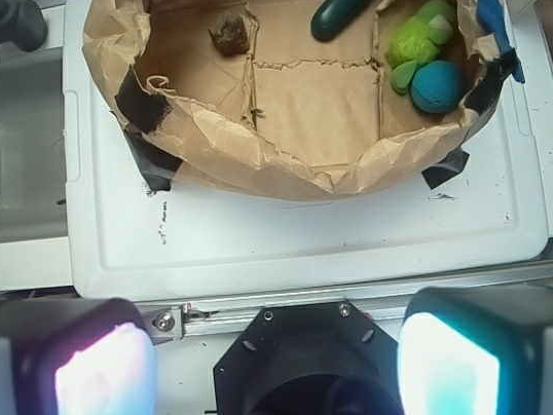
### Taking depth into account, what's the distance between the green animal at (417, 43) and the spot at pixel (515, 234)? Round it. Answer in a sentence.
The distance separating the green animal at (417, 43) and the spot at pixel (515, 234) is roughly 0.18 metres.

### What depth does the camera see the green animal at (417, 43) at? Round it. Answer in a sentence.
From the lens, the green animal at (417, 43) is about 0.26 metres away.

### How far into the scene is the spot at pixel (515, 234), counting from the camera? Round it. Answer in a sentence.
From the viewpoint of this photo, the spot at pixel (515, 234) is 0.28 metres away.

### what is distance of the spot at pixel (193, 327) to the camera
Round it. Answer in a sentence.
The spot at pixel (193, 327) is at a depth of 0.27 metres.

### Tell me the distance between the spot at pixel (404, 51) and the spot at pixel (193, 327). Round it. Answer in a sentence.
In the real scene, the spot at pixel (404, 51) and the spot at pixel (193, 327) are separated by 0.28 metres, point to point.

### What's the spatial distance between the spot at pixel (459, 183) and the spot at pixel (451, 255)? Round it. Answer in a sentence.
distance from the spot at pixel (459, 183) to the spot at pixel (451, 255) is roughly 0.06 metres

